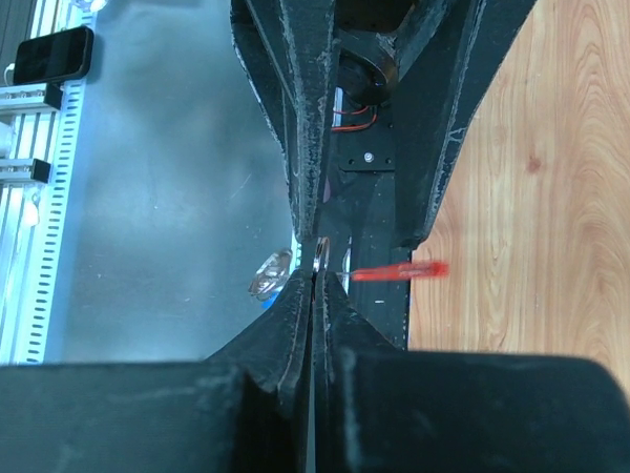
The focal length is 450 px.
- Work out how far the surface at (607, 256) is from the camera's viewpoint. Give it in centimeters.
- 41.0 centimeters
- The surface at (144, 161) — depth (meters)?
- 0.587 meters
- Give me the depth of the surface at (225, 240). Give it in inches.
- 20.9 inches
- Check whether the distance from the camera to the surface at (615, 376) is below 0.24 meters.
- no
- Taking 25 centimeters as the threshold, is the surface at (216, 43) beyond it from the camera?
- yes
